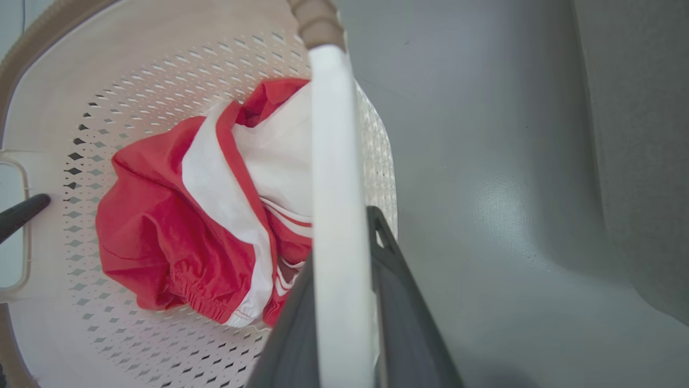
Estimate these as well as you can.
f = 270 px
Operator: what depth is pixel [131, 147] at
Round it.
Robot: Looks like 7 in.
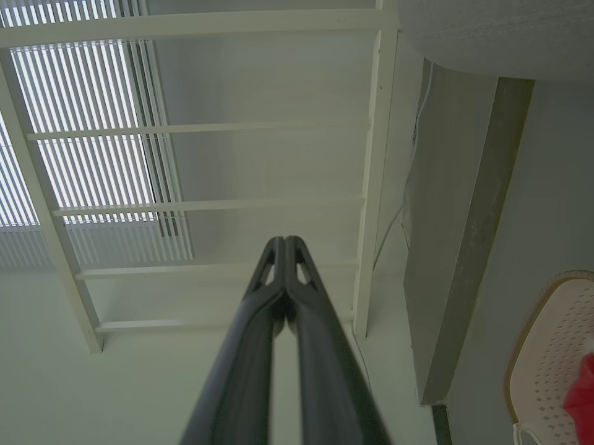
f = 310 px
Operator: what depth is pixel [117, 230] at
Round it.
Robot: Looks like 38 in.
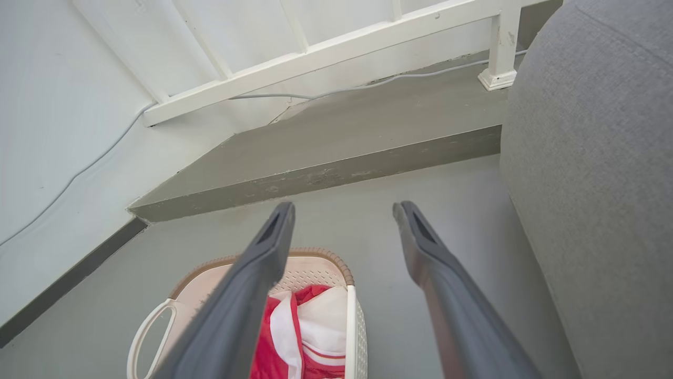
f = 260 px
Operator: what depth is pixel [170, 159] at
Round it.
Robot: Looks like 28 in.
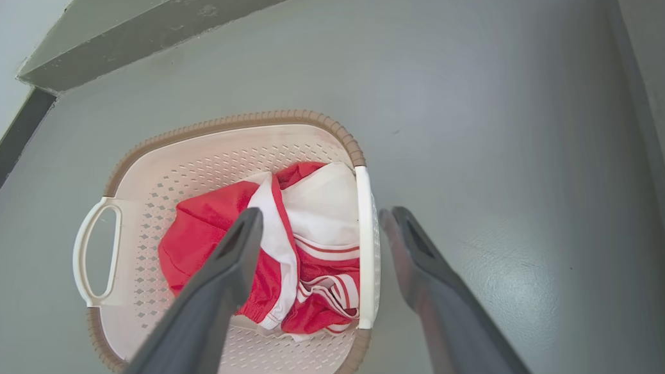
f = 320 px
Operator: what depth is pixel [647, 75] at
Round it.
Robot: Looks like 8 in.
